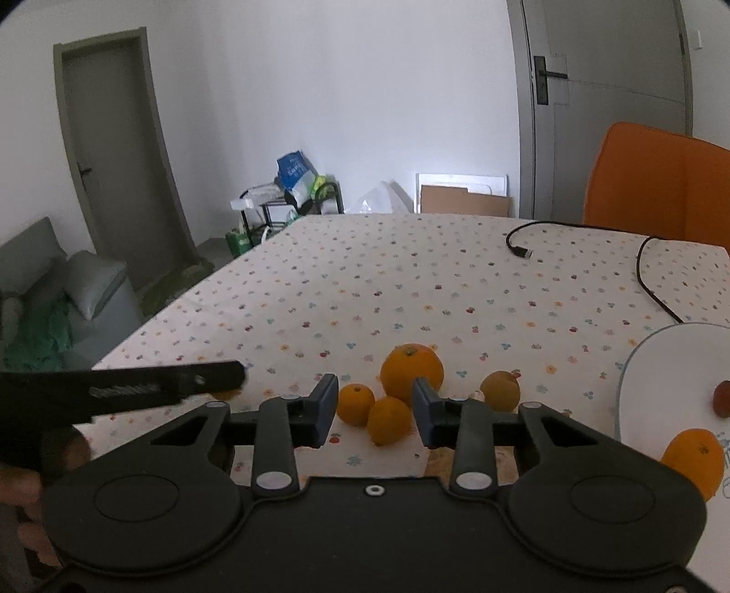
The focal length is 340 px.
Depth to the spot at pixel x=310, y=123, please. No need to be exact.
6 feet
Say the depth of the spot at pixel x=236, y=101. No need to be exact.
6 feet
Camera-to-spot at pixel x=608, y=73 range? No need to be exact.
3 feet
Quick sanity check: the small orange located at x=389, y=420 more than 1 foot out from the camera? Answer yes or no.
No
Let me know the depth of the spot at pixel x=365, y=67. No need to be exact.
5 feet
Less than 0.22 feet from the camera: is that where the white plate located at x=662, y=365 is? Answer yes or no.
No
Quick one: the spot at pixel x=211, y=143 or the spot at pixel x=499, y=138, which is farther out from the camera?
The spot at pixel x=211, y=143
Estimate the real-world distance between the spot at pixel x=323, y=163 and the white plate located at x=662, y=365. No need to be exact.
6 feet
